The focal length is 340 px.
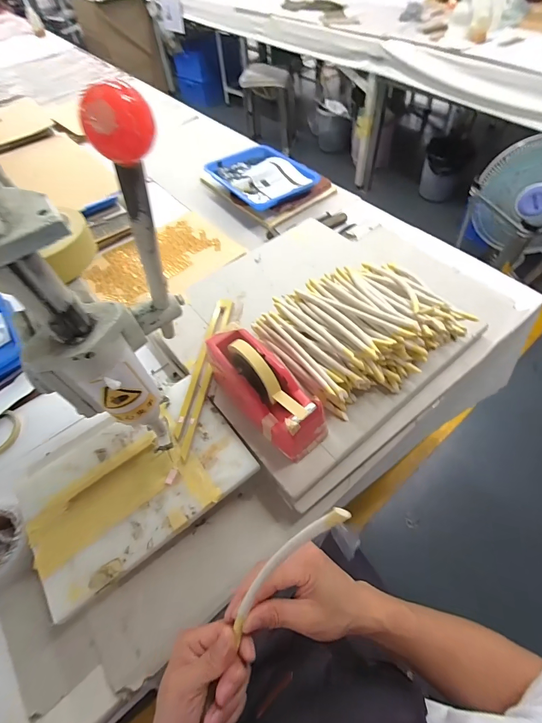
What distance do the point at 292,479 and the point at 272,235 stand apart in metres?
0.579

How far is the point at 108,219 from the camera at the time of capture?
0.862m

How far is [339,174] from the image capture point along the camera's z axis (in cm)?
226.4

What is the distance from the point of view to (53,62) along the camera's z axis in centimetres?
152.0

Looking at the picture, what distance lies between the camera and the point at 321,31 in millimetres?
1700

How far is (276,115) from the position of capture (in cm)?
231.8

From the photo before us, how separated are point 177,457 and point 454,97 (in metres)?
1.892

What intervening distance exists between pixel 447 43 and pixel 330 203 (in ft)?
4.037

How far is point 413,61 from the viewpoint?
1518mm

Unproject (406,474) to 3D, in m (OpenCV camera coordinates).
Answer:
(0.499, 0.418, 1.263)

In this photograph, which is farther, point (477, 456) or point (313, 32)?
point (313, 32)

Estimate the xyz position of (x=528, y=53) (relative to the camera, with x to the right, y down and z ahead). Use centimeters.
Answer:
(99.3, -118.7, 132.2)

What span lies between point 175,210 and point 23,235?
793 millimetres

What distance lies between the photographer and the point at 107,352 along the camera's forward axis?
29.6 cm

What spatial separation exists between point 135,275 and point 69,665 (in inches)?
27.25

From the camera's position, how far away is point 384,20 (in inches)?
64.37

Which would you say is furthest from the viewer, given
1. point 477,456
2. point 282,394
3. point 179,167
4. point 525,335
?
point 477,456

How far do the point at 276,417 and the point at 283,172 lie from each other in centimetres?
72.4

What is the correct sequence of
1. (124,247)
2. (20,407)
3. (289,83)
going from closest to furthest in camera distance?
(20,407), (124,247), (289,83)

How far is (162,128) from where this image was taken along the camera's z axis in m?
1.171

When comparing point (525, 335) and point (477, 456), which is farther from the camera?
point (477, 456)

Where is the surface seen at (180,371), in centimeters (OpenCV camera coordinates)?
(-17.2, 1.8, 65.0)

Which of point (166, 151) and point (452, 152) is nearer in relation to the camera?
point (166, 151)
